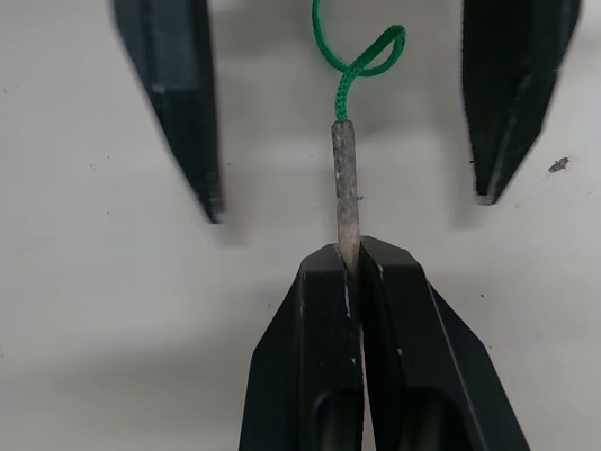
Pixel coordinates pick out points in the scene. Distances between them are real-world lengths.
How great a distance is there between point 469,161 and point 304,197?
47 mm

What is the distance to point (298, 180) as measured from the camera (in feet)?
0.382

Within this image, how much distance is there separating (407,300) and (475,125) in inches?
1.96

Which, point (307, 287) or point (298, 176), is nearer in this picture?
point (307, 287)

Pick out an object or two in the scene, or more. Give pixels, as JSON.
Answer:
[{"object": "green lace", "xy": [340, 63]}]

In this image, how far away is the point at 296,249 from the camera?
0.367 feet

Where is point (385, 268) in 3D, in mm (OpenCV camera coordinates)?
(15, 8, 77)

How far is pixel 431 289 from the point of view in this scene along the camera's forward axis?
75mm

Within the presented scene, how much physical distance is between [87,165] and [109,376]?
5.4 cm

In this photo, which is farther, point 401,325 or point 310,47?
point 310,47

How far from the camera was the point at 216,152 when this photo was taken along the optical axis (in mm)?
87

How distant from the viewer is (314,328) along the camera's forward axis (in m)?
0.065

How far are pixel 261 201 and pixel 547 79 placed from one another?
6.9 centimetres

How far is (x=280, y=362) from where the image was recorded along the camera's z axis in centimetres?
6.5

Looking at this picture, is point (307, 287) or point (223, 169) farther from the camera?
point (223, 169)

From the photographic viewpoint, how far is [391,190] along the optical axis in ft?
0.383

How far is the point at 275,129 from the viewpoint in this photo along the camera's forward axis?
0.120 meters

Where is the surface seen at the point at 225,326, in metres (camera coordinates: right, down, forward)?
(-0.018, 0.024, 0.107)
